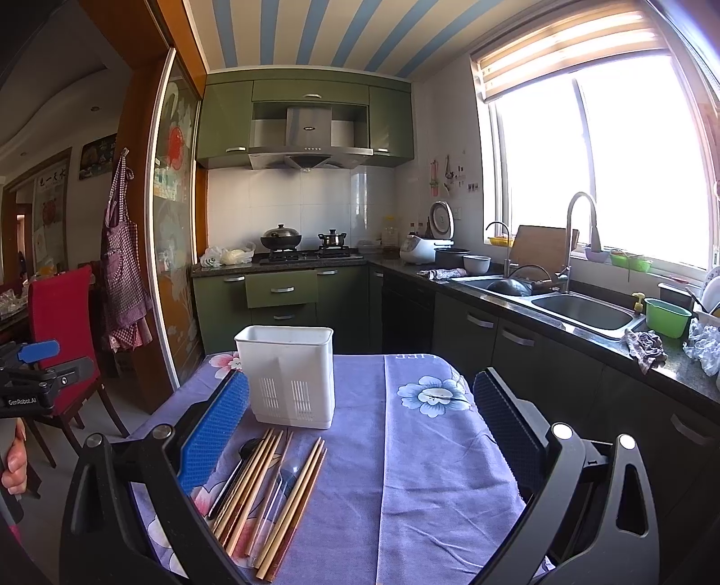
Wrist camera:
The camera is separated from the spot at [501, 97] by 1.3 m.
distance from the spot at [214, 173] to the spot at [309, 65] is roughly 1.2 m
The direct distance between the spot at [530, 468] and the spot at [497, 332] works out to 0.9 m.
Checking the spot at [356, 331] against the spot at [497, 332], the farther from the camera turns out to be the spot at [356, 331].
